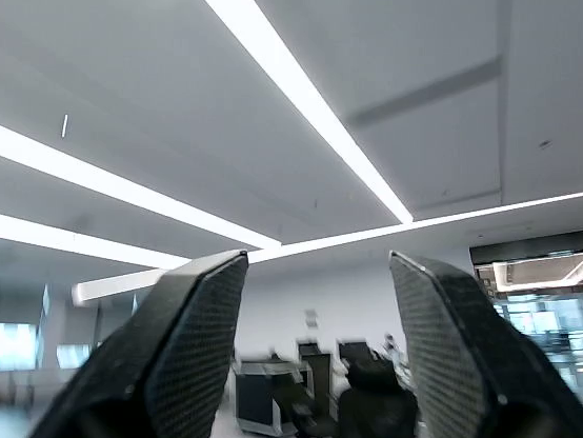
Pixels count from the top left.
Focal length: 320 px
the spot at (121, 437) range from camera	0.05 metres
the spot at (181, 286) camera depth	0.07 metres
the spot at (393, 264) camera range	0.09 metres
point-to-point distance the spot at (182, 400)–the spot at (121, 437)	0.01 metres
